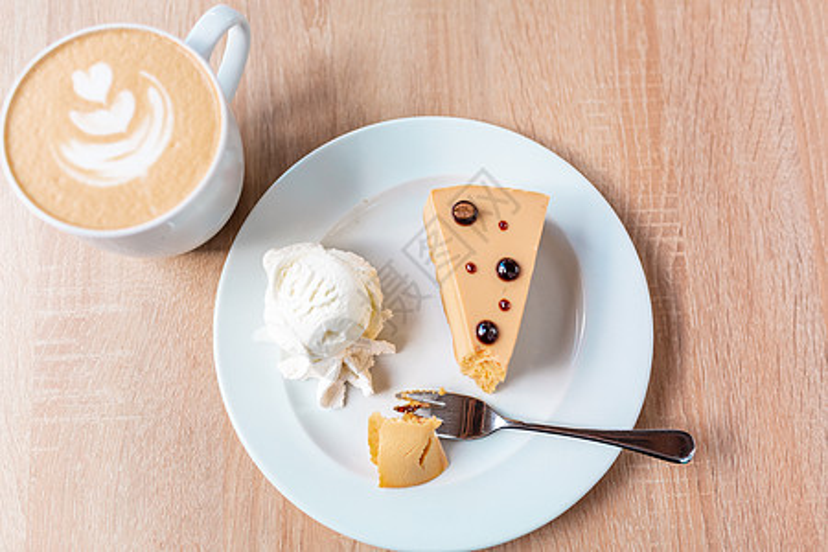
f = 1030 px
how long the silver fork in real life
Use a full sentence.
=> The overall length of the silver fork works out to 140 millimetres.
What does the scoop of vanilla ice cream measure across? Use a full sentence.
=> To fit around the scoop of vanilla ice cream, the fingers should spread 56 millimetres.
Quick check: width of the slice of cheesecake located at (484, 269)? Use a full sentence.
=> Measured across, the slice of cheesecake located at (484, 269) comes to 48 millimetres.
